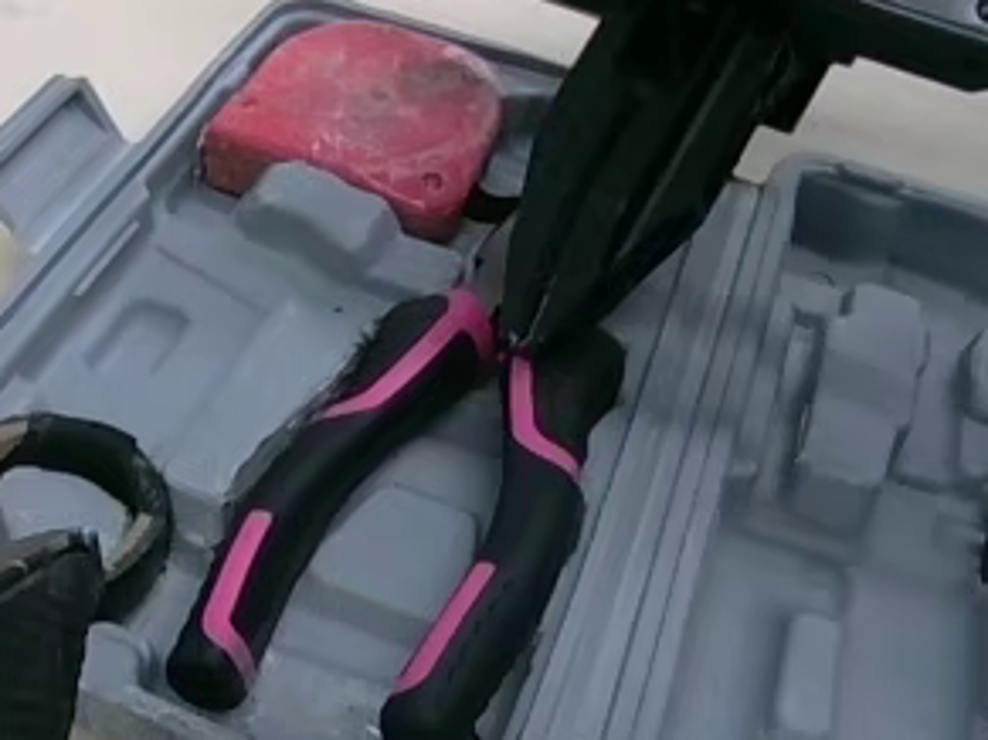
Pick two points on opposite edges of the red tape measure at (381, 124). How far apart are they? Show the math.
Real span ≈ 5.9 cm
Opposite edges: (240, 92), (495, 151)
Apparent span = sqrt((495 - 240)^2 + (151 - 92)^2) = 262 px
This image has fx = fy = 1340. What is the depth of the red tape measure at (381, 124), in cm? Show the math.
Distance = focal length * real span / apparent span = 1340 * 5.9 / 262 = 30.2 cm
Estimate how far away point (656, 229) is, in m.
0.24
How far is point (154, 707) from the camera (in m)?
0.20
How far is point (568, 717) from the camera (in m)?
0.21
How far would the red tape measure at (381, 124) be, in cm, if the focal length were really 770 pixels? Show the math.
Distance = focal length * real span / apparent span = 770 * 5.9 / 262 = 17.3 cm
